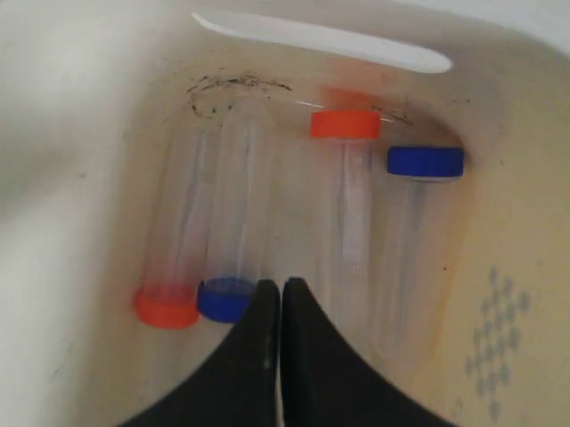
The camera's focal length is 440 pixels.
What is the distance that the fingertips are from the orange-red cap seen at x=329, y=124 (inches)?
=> I'd put it at 4.9 inches.
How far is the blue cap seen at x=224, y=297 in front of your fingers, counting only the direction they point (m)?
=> Estimated 0.114 meters.
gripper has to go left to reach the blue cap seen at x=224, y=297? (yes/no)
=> Yes.
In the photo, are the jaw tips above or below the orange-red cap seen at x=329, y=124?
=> The jaw tips appear below the orange-red cap seen at x=329, y=124 in the photo.
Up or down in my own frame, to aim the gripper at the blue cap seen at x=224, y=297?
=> It's down in the gripper's frame.
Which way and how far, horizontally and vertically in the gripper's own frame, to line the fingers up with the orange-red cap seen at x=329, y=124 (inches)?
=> It's 1.0 inches right and 1.1 inches up.
